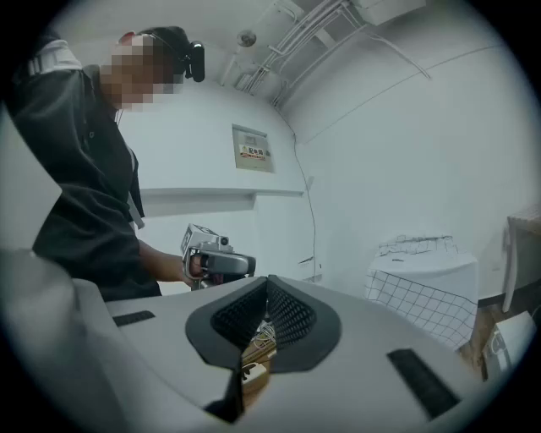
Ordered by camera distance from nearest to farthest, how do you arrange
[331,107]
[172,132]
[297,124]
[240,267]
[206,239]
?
[240,267] < [206,239] < [172,132] < [331,107] < [297,124]

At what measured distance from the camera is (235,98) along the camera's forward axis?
1254 mm

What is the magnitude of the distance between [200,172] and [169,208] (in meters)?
0.386

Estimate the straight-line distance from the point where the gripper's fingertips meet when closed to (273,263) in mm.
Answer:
1126

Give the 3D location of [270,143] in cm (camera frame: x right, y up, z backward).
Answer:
(-3.6, 86.5, -141.1)

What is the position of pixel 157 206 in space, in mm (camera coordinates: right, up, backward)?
(-916, 68, -807)

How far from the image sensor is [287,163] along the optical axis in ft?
4.900

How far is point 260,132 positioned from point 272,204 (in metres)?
0.892

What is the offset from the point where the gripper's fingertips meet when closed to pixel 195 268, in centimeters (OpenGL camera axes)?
(-13.8, -4.7, -10.1)

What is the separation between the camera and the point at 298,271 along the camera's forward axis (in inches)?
51.17

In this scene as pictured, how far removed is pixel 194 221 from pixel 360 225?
1541mm

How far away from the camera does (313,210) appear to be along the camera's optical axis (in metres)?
1.561

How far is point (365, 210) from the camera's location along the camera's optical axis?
3.590 ft

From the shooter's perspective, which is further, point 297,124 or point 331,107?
point 297,124

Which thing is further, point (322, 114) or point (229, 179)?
point (322, 114)

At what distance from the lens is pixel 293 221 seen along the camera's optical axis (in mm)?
1390

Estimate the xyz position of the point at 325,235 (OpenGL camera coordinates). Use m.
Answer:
(0.622, -0.243, -1.453)

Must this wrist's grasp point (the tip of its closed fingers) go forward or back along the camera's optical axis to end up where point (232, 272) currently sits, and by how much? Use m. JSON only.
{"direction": "forward", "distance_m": 0.066}

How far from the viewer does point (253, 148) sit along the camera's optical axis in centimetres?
129.4

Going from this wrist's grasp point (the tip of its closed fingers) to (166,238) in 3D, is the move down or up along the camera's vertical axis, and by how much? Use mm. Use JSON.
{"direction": "down", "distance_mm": 124}

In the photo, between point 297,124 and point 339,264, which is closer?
point 339,264

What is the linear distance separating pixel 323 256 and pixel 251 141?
159.1 cm

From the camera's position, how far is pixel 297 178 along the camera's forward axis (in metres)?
1.532

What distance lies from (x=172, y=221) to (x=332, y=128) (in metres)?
1.876

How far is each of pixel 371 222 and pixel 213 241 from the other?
4.404 feet

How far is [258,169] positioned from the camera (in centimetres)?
127.2

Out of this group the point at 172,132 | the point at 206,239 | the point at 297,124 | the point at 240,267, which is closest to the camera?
the point at 240,267
